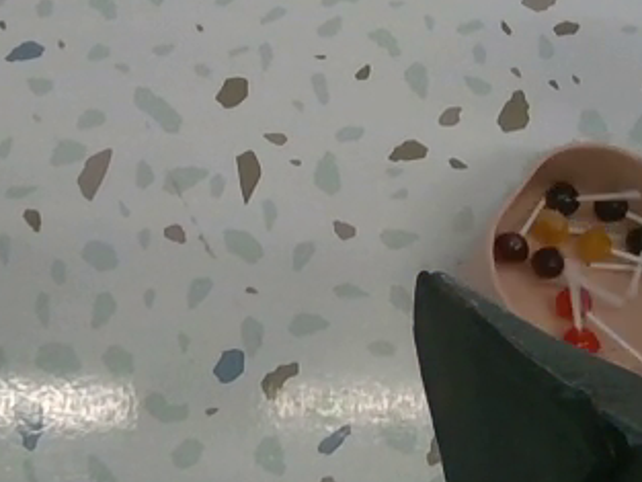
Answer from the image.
Out of the point at (524,31) and the point at (206,286), closest to the camera is the point at (206,286).
The camera's distance to the point at (325,64) comes out to 405 mm.
Measured from the camera, the point at (165,407) is 345 mm away.
The point at (236,376) sits 352 mm from the camera.
Going straight from the point at (325,64) to the point at (236,376) covers 162 mm.
The distance between the lens and the point at (109,163) is 377 mm.
The camera depth at the point at (400,140) is 395 mm.
